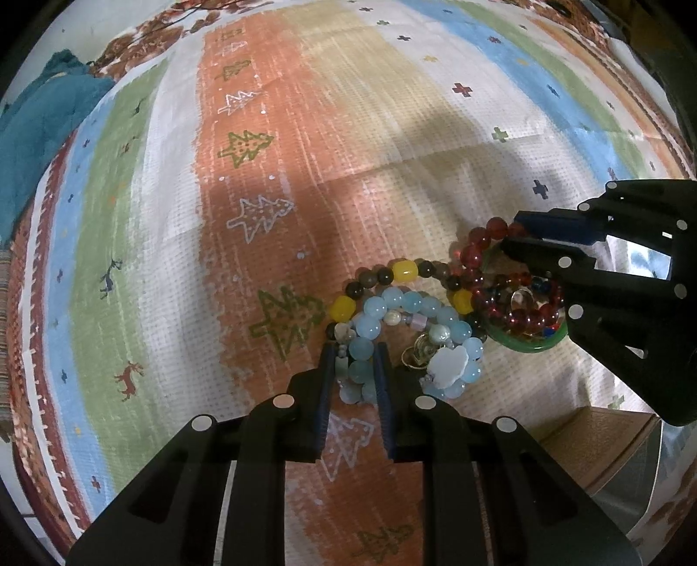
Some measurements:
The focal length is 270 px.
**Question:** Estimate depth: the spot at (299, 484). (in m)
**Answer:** Roughly 0.113 meters.

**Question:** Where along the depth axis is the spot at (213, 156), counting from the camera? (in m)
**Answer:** The camera is 0.164 meters from the spot at (213, 156).

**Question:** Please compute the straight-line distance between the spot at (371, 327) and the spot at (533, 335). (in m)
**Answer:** Best guess: 0.095 meters.

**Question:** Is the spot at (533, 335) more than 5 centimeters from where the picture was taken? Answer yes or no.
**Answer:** Yes.

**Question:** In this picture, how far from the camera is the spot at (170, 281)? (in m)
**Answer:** About 0.143 meters from the camera.

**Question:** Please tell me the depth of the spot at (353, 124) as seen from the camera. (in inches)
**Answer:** The depth is 6.6 inches.

